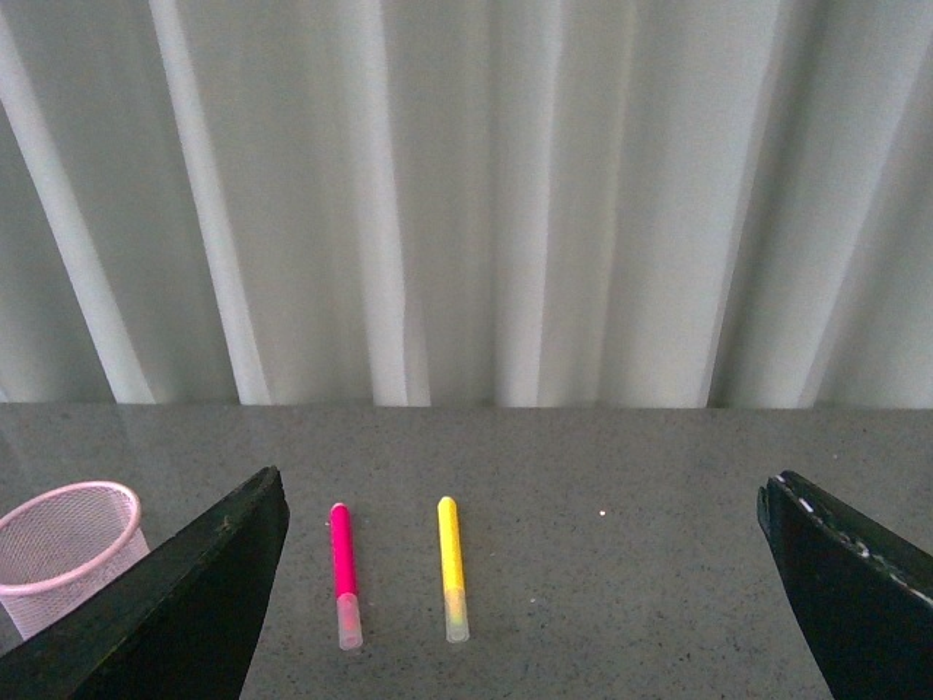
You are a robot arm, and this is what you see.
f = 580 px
teleop check: sideways distance from claw to the pink pen? A rough figure will do.
Answer:
11 centimetres to the left
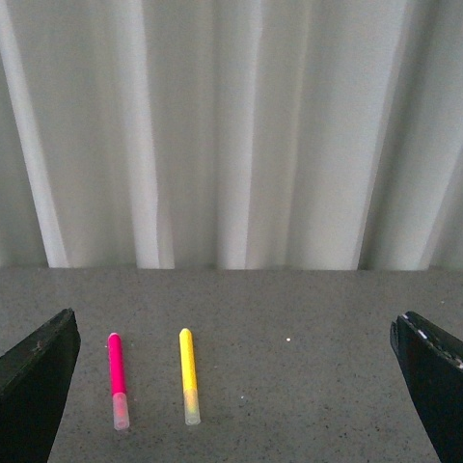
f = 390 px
teleop check: sideways distance from claw to the pink pen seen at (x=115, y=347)? A rough figure will do.
Answer:
11 centimetres to the left
